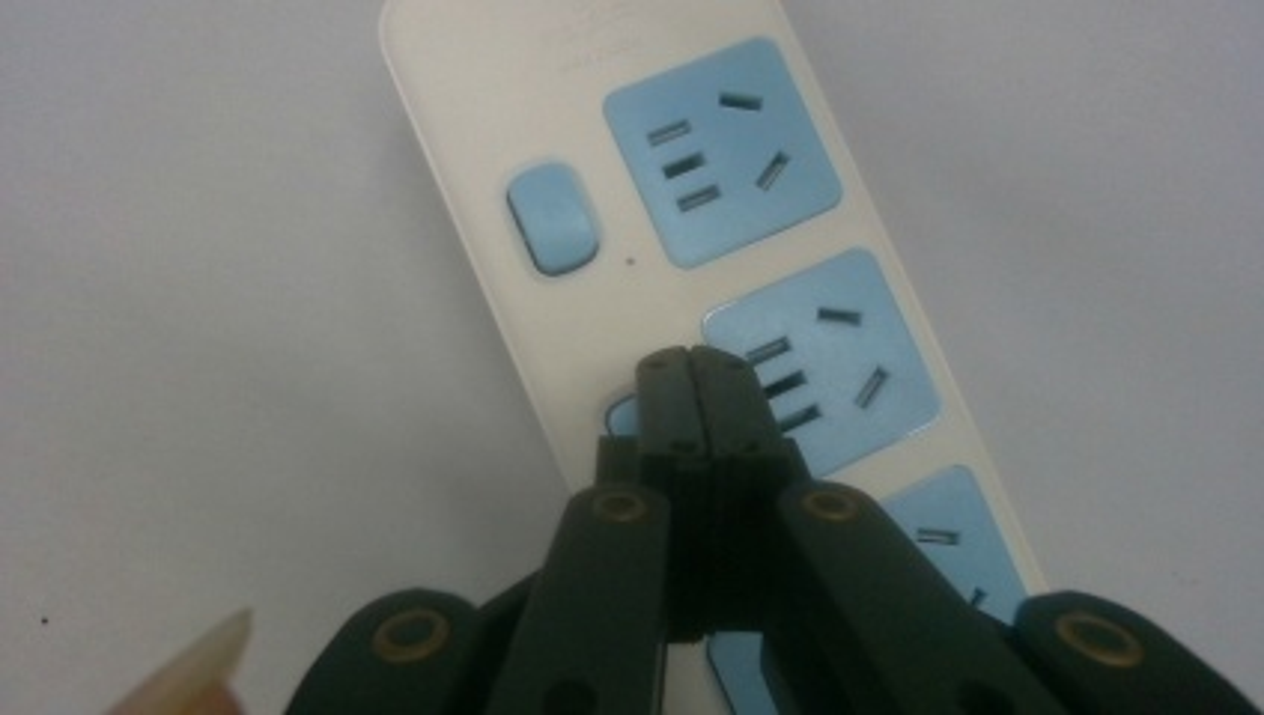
Quick question, how long is the blue switch near (547, 192)? Roughly is fine. Reply in plain English. Answer: About 18 millimeters, I think.
What is the distance between the camera and the blue switch near (547, 192)? Roughly is fine. Reply in plain English. Answer: Roughly 110 millimeters.
Compute the depth of the power strip in camera coordinates. Roughly is fine. Reply in plain English. Answer: Roughly 113 millimeters.
How wide is the blue switch near (547, 192), for grasping purposes? Roughly is fine. Reply in plain English. Answer: Approximately 12 millimeters.
